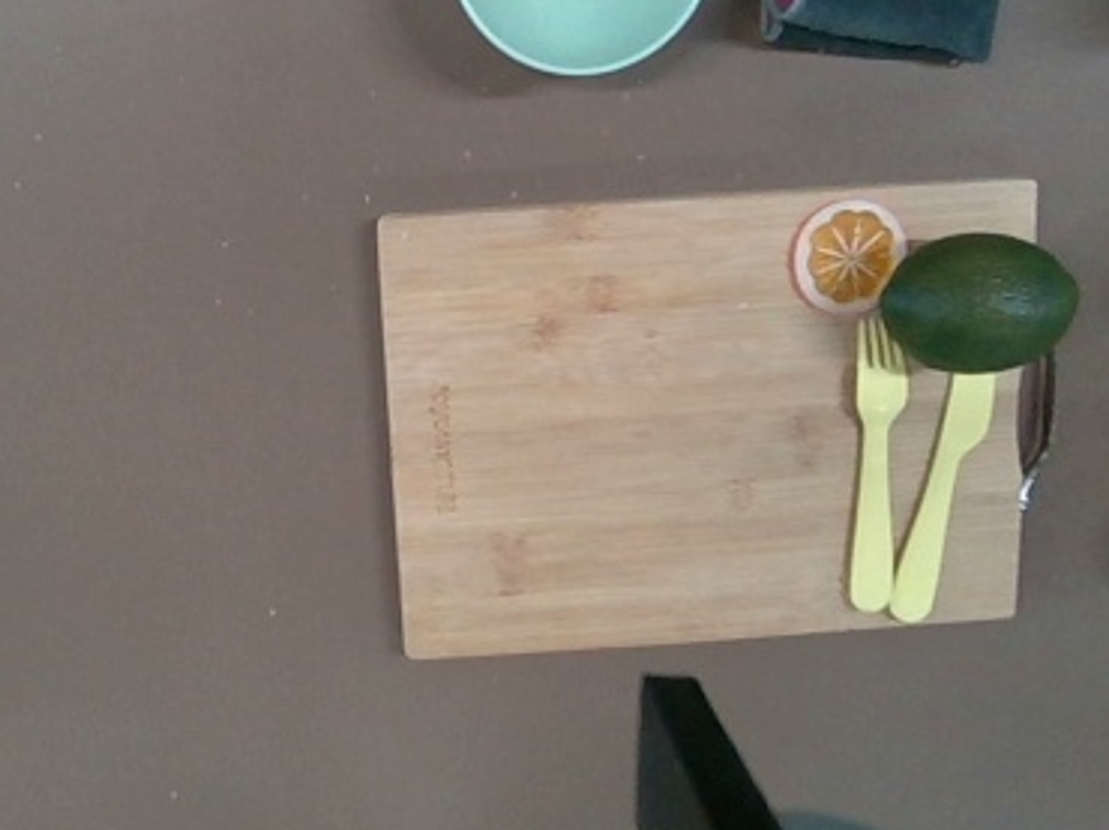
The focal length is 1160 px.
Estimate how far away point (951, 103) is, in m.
0.577
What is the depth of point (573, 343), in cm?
58.6
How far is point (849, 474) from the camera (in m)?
0.601
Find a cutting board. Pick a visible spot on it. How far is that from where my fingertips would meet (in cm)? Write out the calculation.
Where the fingertips would meet: pixel (308, 703), depth ≈ 16.4 cm
Cutting board: pixel (612, 382), depth ≈ 59.0 cm
Forward = object depth − fingertip depth = 59.0 − 16.4 = 42.6 cm
Right of the fingertips ≈ 12.6 cm
Down from the fingertips ≈ -0.8 cm
Distance = √(forward² + right² + down²) = √(42.6² + 12.6² + (-0.8)²) = 44.4 cm
